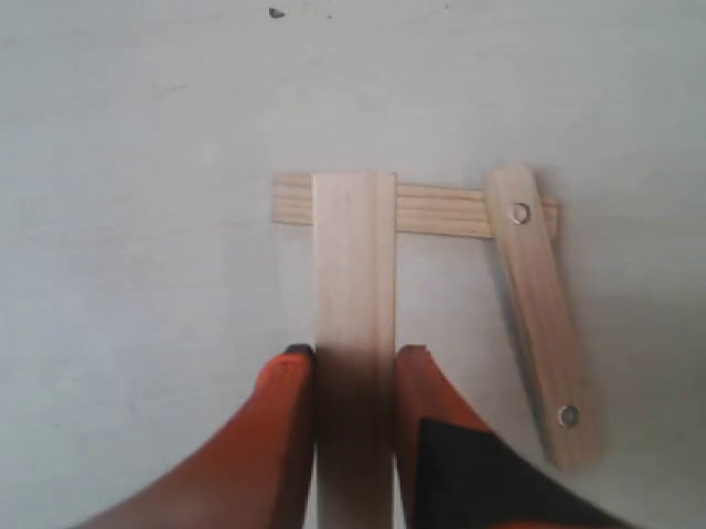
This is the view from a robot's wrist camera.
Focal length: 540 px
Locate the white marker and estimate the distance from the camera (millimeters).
Not found.

Determine the distance from the spot at pixel x=584, y=260 to the spot at pixel x=86, y=75. (in millimeters)
199 millimetres.

How far away from the viewer does the spot at pixel x=450, y=100 sit in millimeters?
217 millimetres.

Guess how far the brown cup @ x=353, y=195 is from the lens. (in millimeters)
Not in frame.

Point to the cross stick.
x=441, y=211

